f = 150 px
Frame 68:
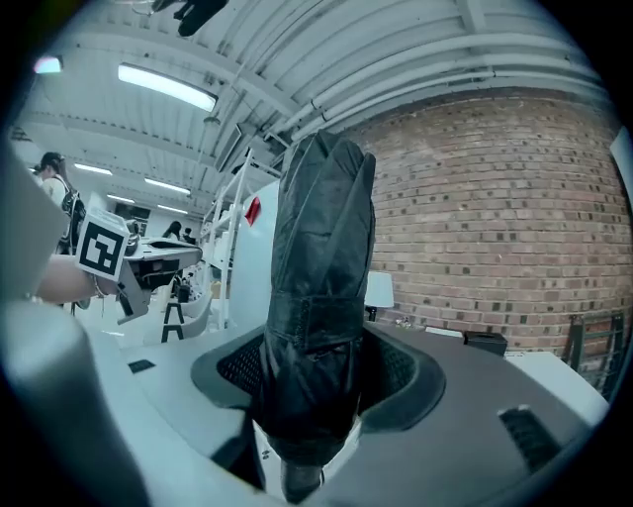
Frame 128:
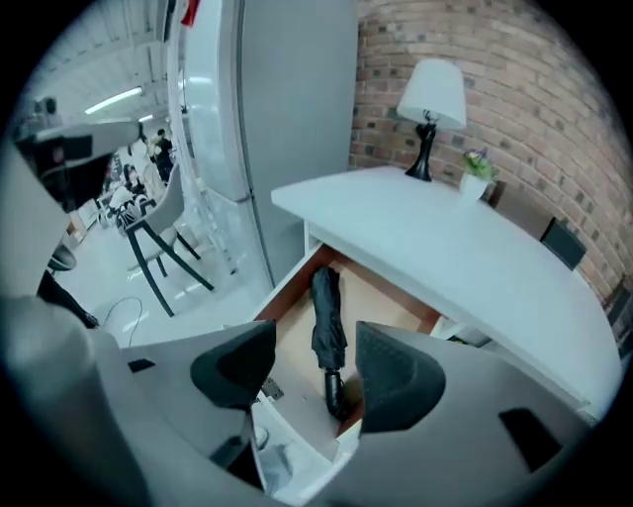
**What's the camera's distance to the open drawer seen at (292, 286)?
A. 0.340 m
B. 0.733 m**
A.

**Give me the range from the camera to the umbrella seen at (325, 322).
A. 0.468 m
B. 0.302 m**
B.

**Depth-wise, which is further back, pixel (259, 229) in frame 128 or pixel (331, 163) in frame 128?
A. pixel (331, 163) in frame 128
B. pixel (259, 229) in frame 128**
A.

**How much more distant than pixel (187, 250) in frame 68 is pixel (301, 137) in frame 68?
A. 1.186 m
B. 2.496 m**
A.

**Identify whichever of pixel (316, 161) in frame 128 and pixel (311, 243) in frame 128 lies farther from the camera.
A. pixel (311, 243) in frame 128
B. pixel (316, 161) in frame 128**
B.

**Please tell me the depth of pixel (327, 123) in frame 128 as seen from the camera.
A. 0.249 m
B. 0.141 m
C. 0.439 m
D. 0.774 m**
C.

